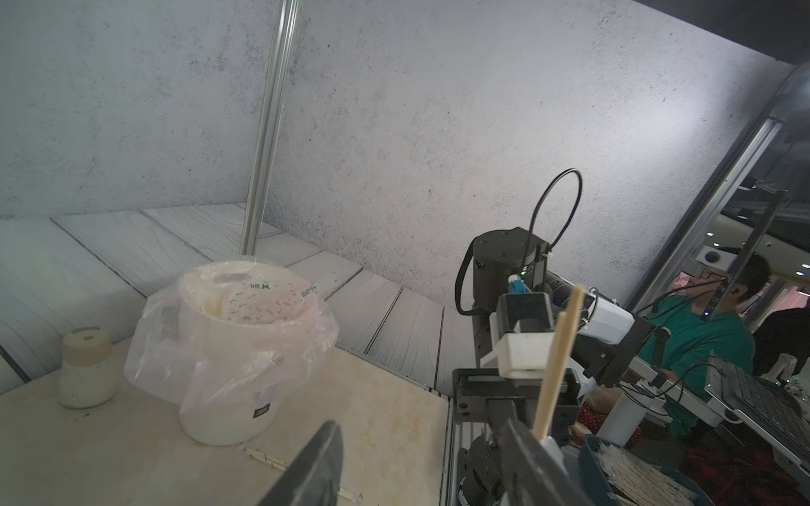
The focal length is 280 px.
Q: how far are the fingertips from the bagged white bin @ <237, 332>? Reply in plain English.
Estimated at 14.7 in.
